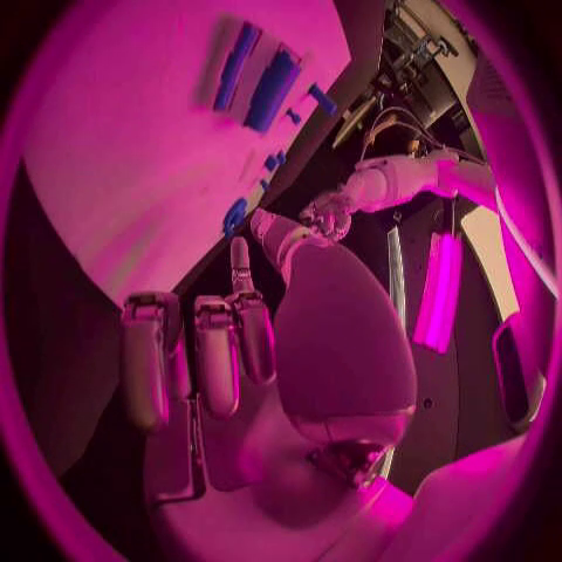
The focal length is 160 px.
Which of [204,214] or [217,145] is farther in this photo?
[204,214]

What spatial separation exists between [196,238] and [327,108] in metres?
0.26

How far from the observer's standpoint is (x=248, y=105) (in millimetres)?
96

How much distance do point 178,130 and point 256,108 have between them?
0.06 metres

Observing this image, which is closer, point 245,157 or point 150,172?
point 150,172

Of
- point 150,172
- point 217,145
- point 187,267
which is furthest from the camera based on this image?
point 187,267

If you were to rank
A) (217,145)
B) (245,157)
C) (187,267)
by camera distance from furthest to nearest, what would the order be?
1. (187,267)
2. (245,157)
3. (217,145)

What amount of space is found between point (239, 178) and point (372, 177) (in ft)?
1.03

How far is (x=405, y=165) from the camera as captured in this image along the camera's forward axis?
30.7 centimetres

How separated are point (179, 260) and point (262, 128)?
0.675 ft

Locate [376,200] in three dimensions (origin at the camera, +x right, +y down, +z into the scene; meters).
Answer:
(0.246, -0.159, 0.331)

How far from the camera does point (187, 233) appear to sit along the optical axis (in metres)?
0.20

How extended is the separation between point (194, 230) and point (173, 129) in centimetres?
15.1

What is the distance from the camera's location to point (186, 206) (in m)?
0.15

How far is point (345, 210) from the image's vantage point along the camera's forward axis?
0.36 metres

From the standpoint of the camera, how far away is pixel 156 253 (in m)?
0.15

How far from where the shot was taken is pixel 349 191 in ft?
1.07

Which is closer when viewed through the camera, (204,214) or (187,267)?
(204,214)

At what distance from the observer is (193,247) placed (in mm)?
254

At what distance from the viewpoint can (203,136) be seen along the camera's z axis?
10.3 cm

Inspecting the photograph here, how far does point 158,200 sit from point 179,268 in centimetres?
16.7

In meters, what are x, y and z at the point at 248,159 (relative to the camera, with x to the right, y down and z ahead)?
(-0.043, -0.141, 0.204)

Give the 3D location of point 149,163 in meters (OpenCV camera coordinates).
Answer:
(-0.088, -0.064, 0.075)
